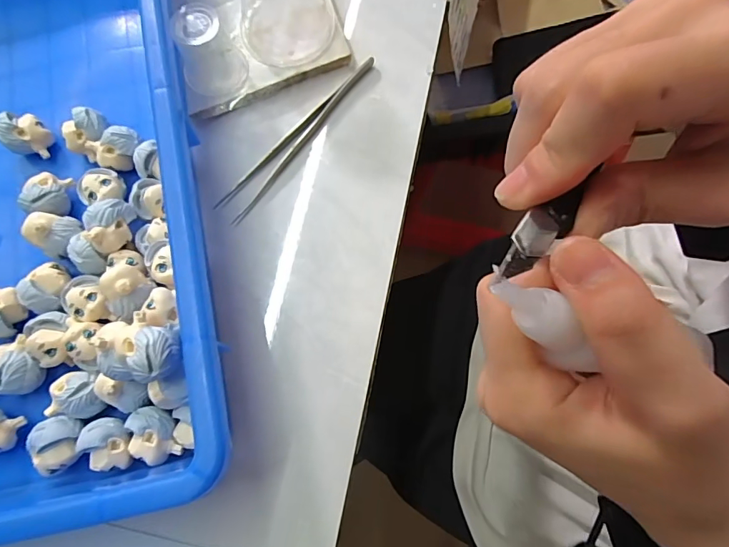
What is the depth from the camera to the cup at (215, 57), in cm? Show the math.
Edges: (197, 3), (224, 99)
Actual size across the view ≈ 5.8 cm
Size in pixels = √((224 − 197)² + (99 − 3)²) = 100 px
Focal length ≈ 440 px
Distance = focal length × actual size / size in pixels = 440 × 5.8 / 100 = 25.5 cm
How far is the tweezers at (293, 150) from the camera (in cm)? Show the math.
Edges: (222, 206), (372, 57)
Actual size across the view ≈ 12.9 cm
Size in pixels = √((372 − 222)² + (206 − 57)²) = 211 px
Distance = focal length × actual size / size in pixels = 440 × 12.9 / 211 = 26.9 cm
